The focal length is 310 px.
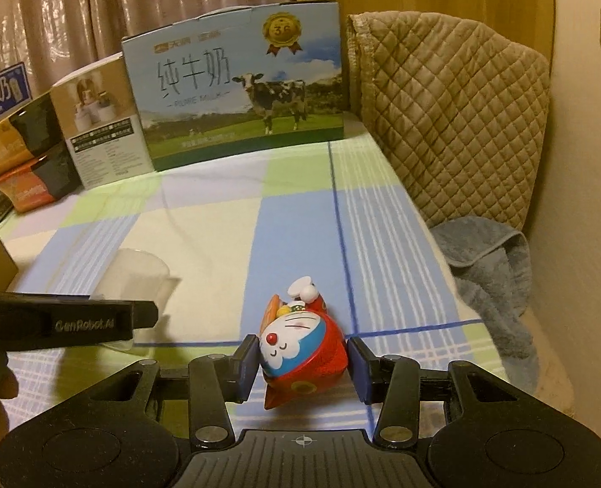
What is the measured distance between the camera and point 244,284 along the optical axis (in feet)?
0.765

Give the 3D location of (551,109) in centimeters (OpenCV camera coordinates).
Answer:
(55.4, -31.5, 48.6)

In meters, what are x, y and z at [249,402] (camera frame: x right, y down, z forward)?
(-0.029, 0.089, 0.161)

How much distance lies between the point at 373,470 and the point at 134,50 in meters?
0.441

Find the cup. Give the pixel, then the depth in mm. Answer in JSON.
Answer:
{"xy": [140, 280], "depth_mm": 212}

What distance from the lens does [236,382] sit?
0.090 metres

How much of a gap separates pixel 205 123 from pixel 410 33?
0.354 metres

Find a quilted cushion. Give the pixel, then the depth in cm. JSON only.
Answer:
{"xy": [456, 116], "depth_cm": 47.7}

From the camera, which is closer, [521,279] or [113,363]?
[113,363]

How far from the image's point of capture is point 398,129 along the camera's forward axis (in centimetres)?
48.4

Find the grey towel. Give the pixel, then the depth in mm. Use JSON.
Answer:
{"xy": [490, 263], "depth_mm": 510}

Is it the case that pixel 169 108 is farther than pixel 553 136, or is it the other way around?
pixel 553 136

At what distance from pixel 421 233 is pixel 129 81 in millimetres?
392

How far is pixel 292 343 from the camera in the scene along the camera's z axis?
12.2 centimetres

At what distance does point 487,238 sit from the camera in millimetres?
535

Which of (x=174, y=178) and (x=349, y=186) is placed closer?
(x=349, y=186)

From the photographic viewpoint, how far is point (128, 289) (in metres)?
0.203

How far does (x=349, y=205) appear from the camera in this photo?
30.1 cm

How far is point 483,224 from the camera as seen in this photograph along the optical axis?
55.0 centimetres

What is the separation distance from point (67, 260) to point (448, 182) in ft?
2.017
